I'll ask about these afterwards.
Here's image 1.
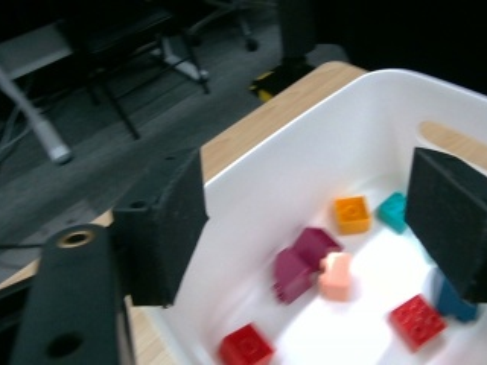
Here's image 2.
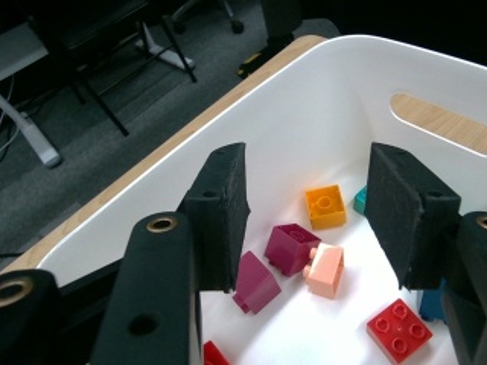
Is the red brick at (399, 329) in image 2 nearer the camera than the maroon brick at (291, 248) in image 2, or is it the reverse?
The red brick.

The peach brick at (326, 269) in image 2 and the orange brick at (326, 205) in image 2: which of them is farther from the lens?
The orange brick.

